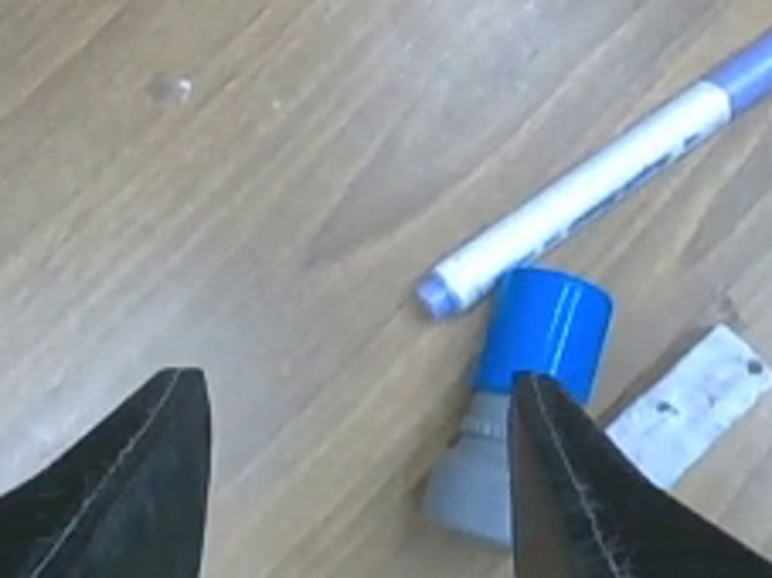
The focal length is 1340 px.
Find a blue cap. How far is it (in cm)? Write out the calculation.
Pixel: (552, 317)
Edge pixels: (491, 323), (600, 351)
Span in the image = √((600 − 491)² + (351 − 323)²) = 113 px
Actual span ≈ 2.6 cm
Depth = focal length × actual span ÷ span in the image = 1340 × 2.6 ÷ 113 = 30.8 cm
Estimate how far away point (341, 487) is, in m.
0.325
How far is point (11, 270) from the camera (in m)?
0.325
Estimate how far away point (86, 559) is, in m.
0.092
